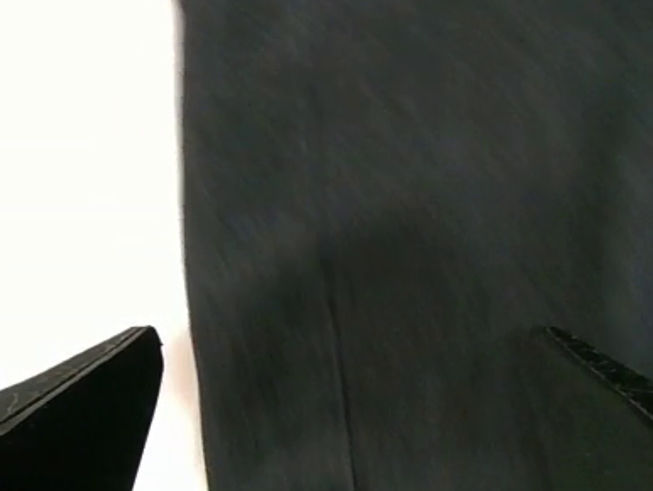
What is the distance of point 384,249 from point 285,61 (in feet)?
0.188

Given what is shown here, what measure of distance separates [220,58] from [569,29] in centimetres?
9.2

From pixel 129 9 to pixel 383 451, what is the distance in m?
0.143

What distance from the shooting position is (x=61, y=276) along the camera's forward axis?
0.660ft

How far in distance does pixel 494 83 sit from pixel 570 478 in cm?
10.1

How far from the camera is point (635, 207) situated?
16.9cm

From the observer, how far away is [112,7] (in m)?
0.184

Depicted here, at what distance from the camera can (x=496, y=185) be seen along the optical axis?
17.5 centimetres

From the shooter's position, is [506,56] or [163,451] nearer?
[506,56]

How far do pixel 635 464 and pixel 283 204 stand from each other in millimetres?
121

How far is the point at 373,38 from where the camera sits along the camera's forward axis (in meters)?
0.175

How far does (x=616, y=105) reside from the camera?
0.548 ft

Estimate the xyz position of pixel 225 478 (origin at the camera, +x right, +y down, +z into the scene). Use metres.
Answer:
(-0.031, 0.071, 0.203)

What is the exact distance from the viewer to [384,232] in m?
0.183

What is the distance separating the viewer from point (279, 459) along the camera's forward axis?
0.655 feet

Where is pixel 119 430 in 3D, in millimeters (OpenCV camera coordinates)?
(-39, 35, 127)

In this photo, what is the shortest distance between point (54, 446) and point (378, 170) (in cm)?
10.9

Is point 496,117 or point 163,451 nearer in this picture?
point 496,117

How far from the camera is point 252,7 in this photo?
0.178 metres

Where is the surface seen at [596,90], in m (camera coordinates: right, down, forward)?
(0.069, -0.040, 0.167)
